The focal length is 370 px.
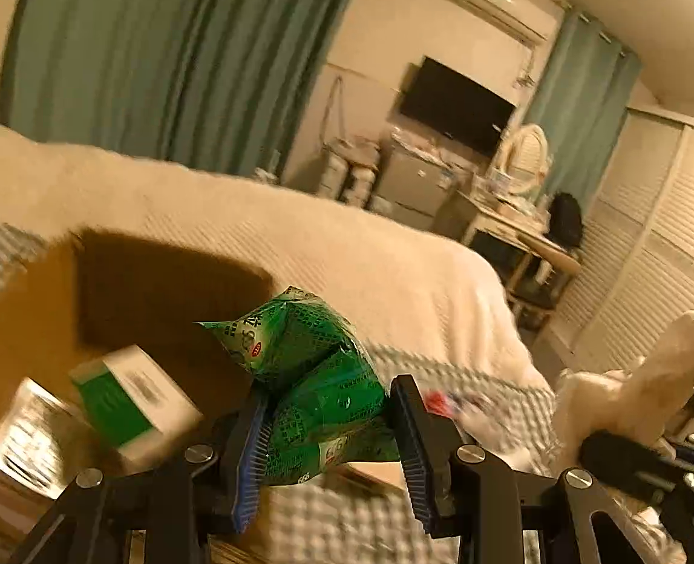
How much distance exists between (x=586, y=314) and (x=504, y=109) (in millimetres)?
1488

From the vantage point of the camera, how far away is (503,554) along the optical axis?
0.047 meters

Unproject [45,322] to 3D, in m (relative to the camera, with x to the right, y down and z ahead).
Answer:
(-0.261, 0.034, 0.244)

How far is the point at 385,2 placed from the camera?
1779mm

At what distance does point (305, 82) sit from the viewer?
1994 millimetres

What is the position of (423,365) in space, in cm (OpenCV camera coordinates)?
(11.0, 12.0, 51.8)

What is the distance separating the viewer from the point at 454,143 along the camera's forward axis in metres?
2.205

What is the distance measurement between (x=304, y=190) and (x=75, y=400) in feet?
6.940

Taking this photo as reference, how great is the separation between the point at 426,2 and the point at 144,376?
2.444 meters

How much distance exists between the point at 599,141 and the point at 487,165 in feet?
3.240

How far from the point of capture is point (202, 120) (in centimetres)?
204.3

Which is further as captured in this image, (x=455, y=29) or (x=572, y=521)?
(x=455, y=29)

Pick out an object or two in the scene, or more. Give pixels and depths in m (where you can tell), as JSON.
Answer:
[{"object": "cloth", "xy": [643, 383]}, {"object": "green-and-white carton", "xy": [128, 402], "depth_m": 0.227}, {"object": "crumpled green snack bag", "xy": [310, 383], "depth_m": 0.105}, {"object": "silver packet", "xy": [25, 438]}, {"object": "cream blanket", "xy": [285, 238], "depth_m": 0.582}, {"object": "open cardboard box", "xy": [43, 311], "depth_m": 0.239}]

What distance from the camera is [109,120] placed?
1.310m

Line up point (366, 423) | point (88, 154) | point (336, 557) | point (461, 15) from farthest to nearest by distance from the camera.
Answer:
1. point (461, 15)
2. point (88, 154)
3. point (336, 557)
4. point (366, 423)

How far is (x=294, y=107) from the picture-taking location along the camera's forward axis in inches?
81.44

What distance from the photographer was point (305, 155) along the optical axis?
219.2cm

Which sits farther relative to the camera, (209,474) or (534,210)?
(534,210)
